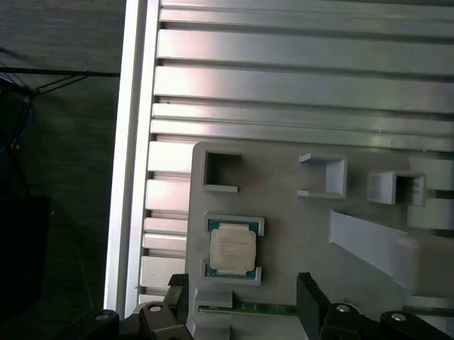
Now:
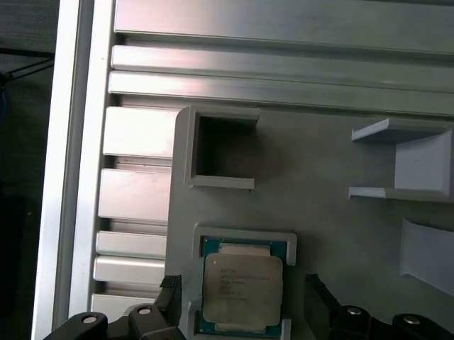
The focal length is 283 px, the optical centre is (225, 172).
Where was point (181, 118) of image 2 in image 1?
[196, 151]
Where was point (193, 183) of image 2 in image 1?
[203, 189]
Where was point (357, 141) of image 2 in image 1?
[302, 162]
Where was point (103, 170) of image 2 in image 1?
[148, 180]
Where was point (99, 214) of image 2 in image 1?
[146, 208]
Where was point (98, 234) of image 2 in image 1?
[145, 219]
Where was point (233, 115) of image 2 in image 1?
[226, 152]
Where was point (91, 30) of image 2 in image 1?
[139, 93]
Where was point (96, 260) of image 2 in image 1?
[144, 235]
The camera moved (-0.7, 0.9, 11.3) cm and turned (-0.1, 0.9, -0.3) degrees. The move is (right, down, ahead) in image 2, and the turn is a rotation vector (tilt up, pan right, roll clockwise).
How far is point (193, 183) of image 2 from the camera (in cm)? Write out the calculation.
Match in image 1: (203, 189)
Lens distortion: small
Corrected for the turn = (203, 189) rotated by (0.1, -0.9, 0.3) degrees = (198, 188)
Shift in x = 198 − 193 = 5 px, too small to triangulate
Estimated depth ≈ 13.1 cm
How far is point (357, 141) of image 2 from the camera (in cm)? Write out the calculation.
Match in image 1: (302, 162)
Lens distortion: small
Corrected for the turn = (302, 162) rotated by (0.1, -0.9, 0.3) degrees = (297, 162)
Shift in x = 297 − 357 = -60 px
Pixels from centre = 297 − 225 = 72 px
Depth = (focal length × move right − pixels from centre × move ahead) / shift = (283 × (-0.7) − 72 × 11.3) / (-60) = (-198.1 − 813.6) / (-60) = -1011.7 / (-60) = 16.9 cm
